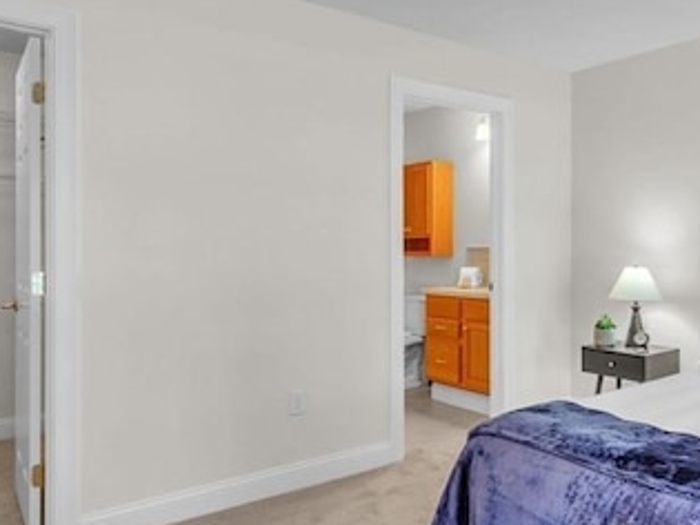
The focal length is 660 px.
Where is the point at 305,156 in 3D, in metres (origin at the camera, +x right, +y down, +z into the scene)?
(-0.20, -0.54, 3.50)

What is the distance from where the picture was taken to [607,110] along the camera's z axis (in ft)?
13.8

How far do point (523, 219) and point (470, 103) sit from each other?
2.79 ft

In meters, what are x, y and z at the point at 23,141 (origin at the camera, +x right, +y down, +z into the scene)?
(-1.40, -0.54, 3.29)

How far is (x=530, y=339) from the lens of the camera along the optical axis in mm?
4346

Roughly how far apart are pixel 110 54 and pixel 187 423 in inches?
64.5

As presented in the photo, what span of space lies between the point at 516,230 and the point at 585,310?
79 centimetres

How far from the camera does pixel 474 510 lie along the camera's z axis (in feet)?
7.07

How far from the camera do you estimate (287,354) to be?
3.46 metres

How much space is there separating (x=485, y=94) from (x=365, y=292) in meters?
1.51

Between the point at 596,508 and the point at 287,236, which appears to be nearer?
the point at 596,508

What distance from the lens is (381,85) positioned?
3712mm

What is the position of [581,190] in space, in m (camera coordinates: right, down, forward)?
(1.63, -0.51, 4.42)

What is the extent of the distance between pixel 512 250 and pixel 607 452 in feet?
8.29

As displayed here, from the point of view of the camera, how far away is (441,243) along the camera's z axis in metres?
5.93

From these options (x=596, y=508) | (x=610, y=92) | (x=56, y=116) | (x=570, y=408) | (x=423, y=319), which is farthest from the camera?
(x=423, y=319)

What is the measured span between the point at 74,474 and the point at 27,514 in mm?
292

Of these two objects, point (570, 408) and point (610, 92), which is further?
point (610, 92)

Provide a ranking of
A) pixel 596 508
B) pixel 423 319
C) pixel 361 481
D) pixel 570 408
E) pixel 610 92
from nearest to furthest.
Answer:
pixel 596 508 → pixel 570 408 → pixel 361 481 → pixel 610 92 → pixel 423 319

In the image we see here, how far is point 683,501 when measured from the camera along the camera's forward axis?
5.08 feet

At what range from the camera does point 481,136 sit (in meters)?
5.54

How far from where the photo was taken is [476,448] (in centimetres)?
221

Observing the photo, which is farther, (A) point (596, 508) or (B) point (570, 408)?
(B) point (570, 408)
